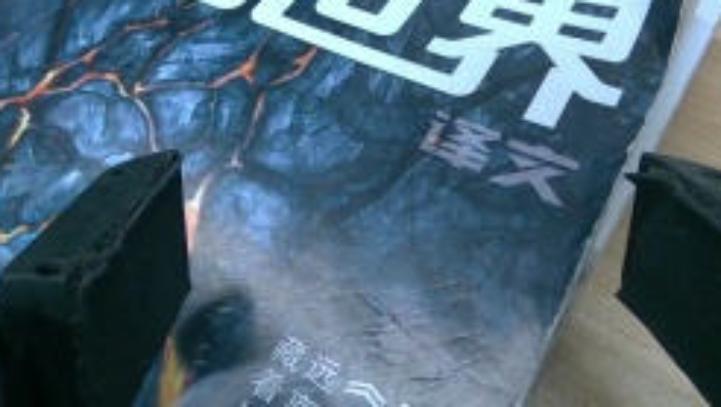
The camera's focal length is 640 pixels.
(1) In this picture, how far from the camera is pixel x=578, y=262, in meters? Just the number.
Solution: 0.104
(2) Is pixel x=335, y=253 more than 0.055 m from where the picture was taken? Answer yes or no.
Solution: yes
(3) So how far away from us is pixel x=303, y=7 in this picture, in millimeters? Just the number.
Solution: 146
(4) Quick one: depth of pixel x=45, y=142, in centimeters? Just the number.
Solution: 13.0
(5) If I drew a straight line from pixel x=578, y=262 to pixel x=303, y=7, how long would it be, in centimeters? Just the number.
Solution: 8.5
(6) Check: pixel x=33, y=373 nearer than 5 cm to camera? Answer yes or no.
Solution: no
